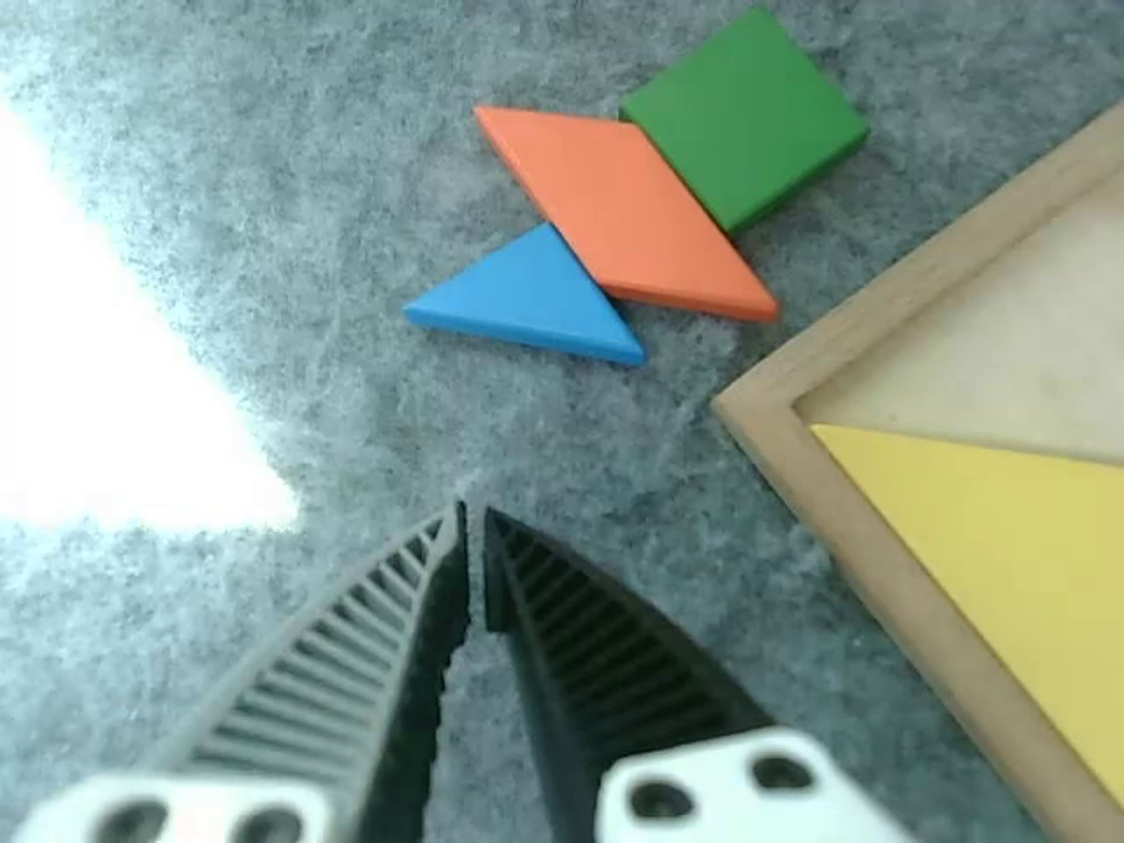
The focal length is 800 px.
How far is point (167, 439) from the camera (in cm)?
14.3
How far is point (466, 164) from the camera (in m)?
0.154
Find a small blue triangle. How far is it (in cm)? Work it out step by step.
Position in the image: (527, 299)
Endpoints: (522, 345), (546, 223)
Apparent size = √((546 - 522)² + (345 - 223)²) = 124 px
Actual size ≈ 2.3 cm
Depth = focal length × actual size / apparent size = 800 × 2.3 / 124 = 14.8 cm
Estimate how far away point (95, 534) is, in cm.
14.0
